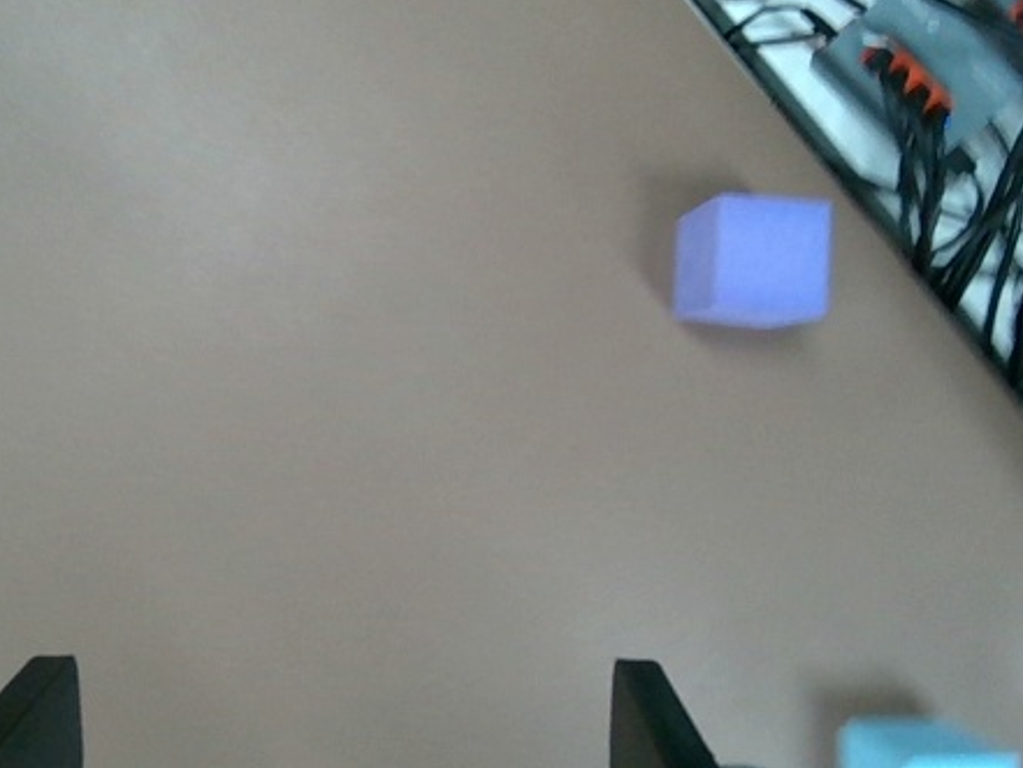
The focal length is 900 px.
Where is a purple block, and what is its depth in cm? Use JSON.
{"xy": [752, 254], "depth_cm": 46.5}
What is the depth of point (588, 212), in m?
0.522
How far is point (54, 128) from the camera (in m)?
0.506
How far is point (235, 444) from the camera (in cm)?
50.7
